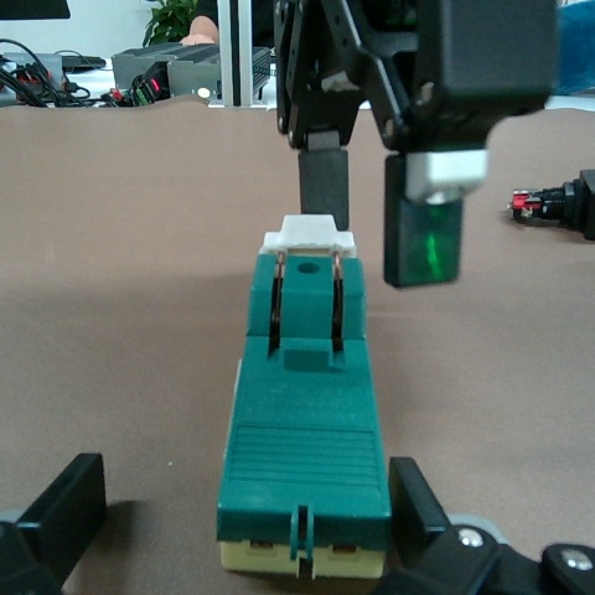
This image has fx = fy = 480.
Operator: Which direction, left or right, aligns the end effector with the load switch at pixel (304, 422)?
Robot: Right.
